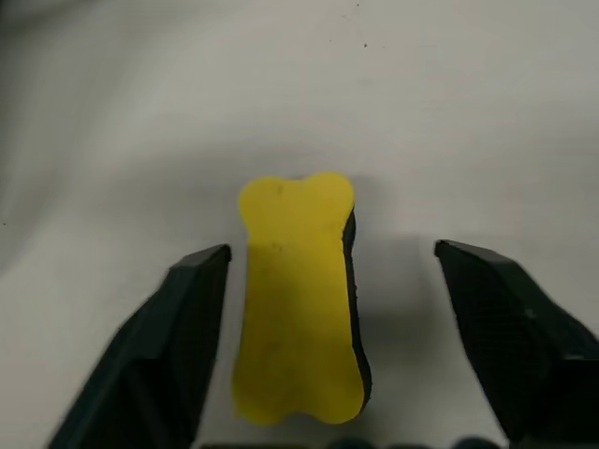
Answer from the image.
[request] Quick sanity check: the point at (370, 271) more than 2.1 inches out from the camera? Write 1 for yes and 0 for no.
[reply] 1
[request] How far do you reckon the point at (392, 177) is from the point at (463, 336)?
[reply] Roughly 2.3 inches.
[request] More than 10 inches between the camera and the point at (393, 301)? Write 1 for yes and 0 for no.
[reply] 0
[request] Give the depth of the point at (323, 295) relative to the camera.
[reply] It's roughly 3.8 inches from the lens.
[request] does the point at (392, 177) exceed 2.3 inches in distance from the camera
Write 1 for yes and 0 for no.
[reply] 1
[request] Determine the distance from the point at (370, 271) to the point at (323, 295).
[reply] I get 1.0 inches.
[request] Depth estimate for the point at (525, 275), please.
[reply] Close to 2.9 inches.
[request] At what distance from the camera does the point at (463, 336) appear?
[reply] Maybe 3.5 inches.
